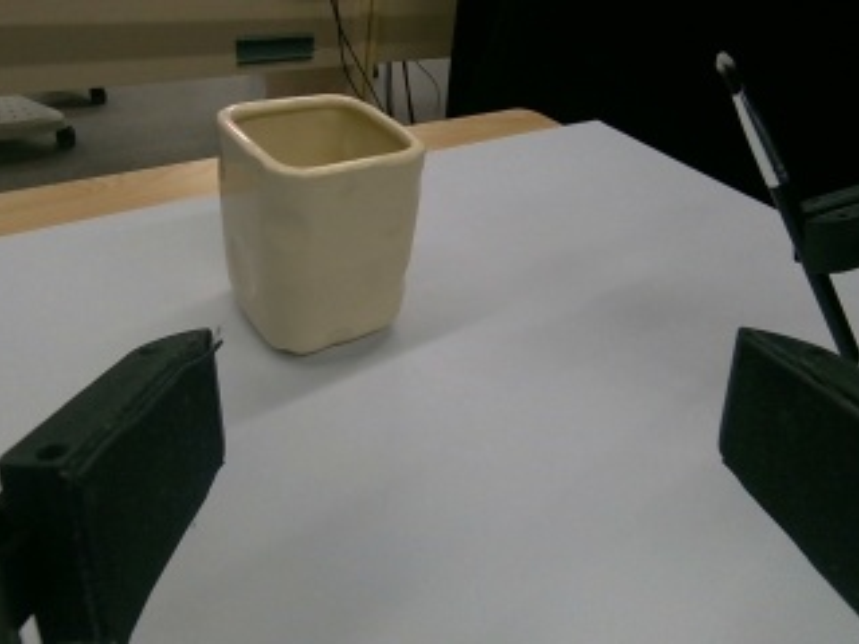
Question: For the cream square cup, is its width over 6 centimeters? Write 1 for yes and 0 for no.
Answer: 1

